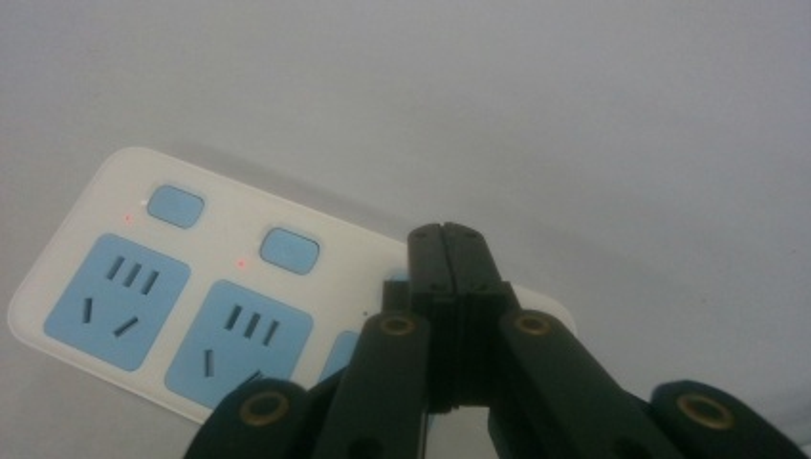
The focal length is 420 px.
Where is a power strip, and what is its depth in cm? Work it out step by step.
Location: (201, 287)
Edge pixels: (155, 402), (253, 188)
Span in pixels = √((253 − 155)² + (402 − 188)²) = 235 px
Physical span ≈ 6.9 cm
Distance from the camera = focal length × physical span ÷ span in pixels = 420 × 6.9 ÷ 235 = 12.3 cm
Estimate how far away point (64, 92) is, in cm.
18.2
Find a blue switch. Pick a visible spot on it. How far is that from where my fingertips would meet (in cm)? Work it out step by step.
Where the fingertips would meet: pixel (437, 253), depth ≈ 11.2 cm
Blue switch: pixel (176, 205), depth ≈ 13.6 cm
Ahead = object depth − fingertip depth = 13.6 − 11.2 = 2.4 cm
Right of the fingertips ≈ -8.3 cm
Down from the fingertips ≈ -1.4 cm
Straight-line distance = √(ahead² + right² + down²) = √(2.4² + (-8.3)² + (-1.4)²) = 8.8 cm
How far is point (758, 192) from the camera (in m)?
0.167
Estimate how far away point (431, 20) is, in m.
0.193
